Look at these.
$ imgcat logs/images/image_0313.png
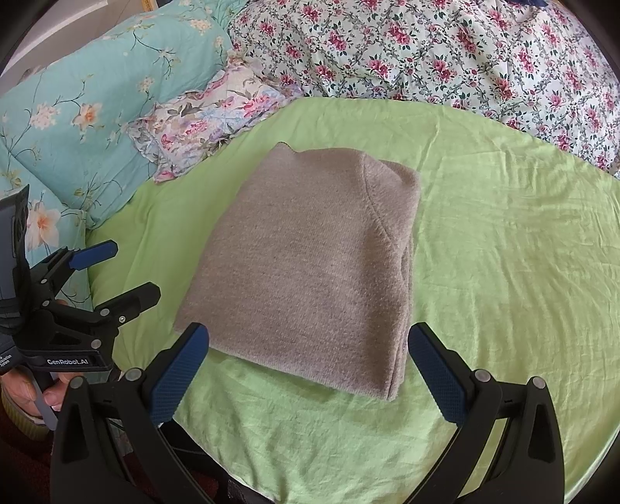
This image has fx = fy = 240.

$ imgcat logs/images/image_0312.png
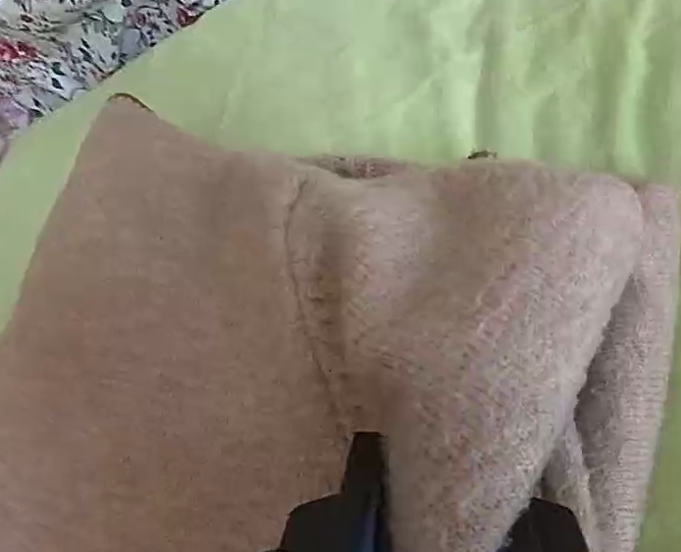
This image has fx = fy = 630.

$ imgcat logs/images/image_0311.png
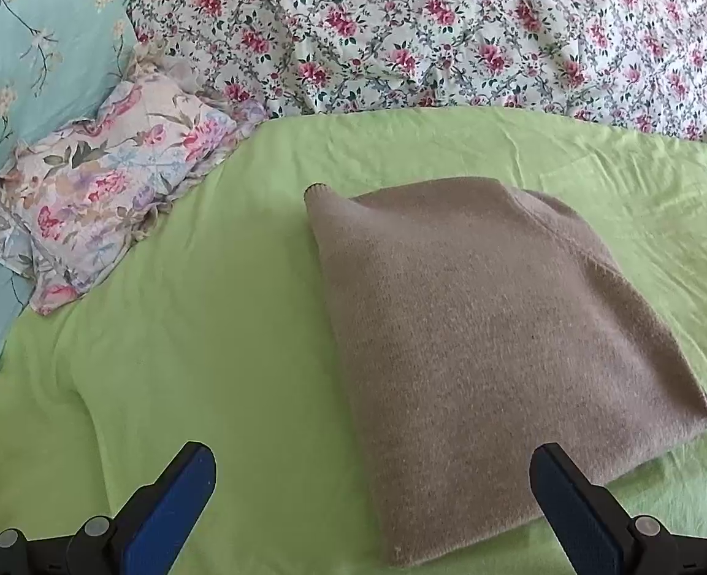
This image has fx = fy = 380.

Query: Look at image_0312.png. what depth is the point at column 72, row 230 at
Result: 232 millimetres
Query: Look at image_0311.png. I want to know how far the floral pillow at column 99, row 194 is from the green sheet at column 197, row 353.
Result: 279 millimetres
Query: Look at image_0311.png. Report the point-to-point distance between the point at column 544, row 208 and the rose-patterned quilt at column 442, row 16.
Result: 396 millimetres
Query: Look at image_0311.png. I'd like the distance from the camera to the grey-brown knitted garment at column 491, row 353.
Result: 206 millimetres
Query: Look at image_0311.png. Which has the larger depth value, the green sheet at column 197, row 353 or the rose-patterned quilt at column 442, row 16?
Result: The rose-patterned quilt
